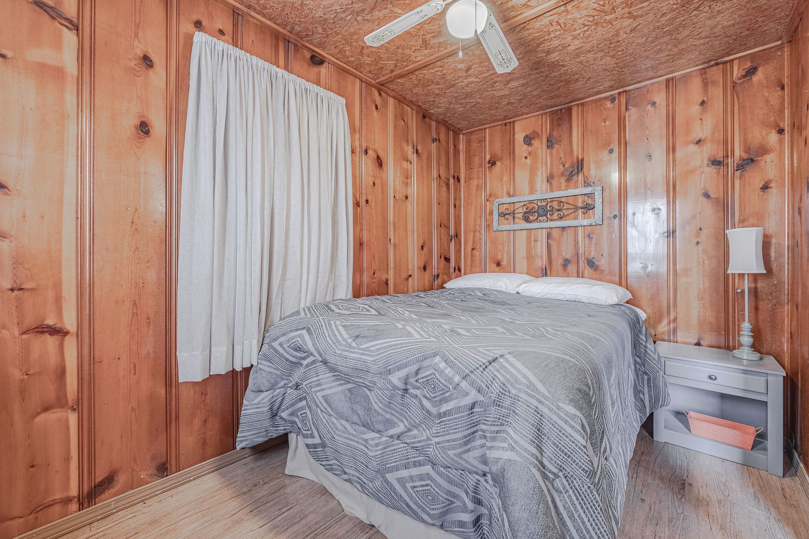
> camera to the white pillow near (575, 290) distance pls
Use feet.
7.7
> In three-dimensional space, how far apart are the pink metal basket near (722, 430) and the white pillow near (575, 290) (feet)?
3.0
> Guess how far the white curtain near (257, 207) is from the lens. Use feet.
6.2
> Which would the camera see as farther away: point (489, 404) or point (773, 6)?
point (773, 6)
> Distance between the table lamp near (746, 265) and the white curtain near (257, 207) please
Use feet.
7.6
